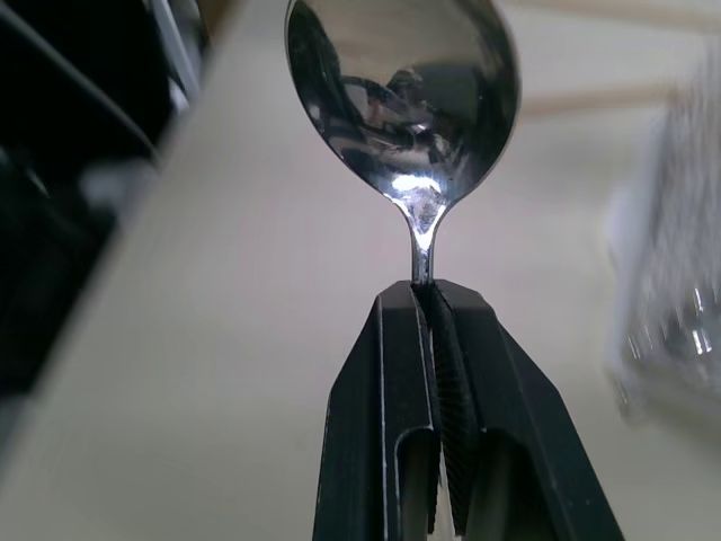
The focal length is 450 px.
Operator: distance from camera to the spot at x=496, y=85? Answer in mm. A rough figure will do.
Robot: 99 mm
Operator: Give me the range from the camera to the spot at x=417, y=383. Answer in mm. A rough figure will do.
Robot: 63 mm
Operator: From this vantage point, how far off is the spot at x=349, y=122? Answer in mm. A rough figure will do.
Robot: 104 mm
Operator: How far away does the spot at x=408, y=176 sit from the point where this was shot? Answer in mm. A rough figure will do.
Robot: 105 mm
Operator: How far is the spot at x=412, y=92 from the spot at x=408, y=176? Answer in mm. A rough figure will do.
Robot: 19 mm
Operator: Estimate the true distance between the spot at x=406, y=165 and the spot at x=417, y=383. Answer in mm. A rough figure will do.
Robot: 58 mm
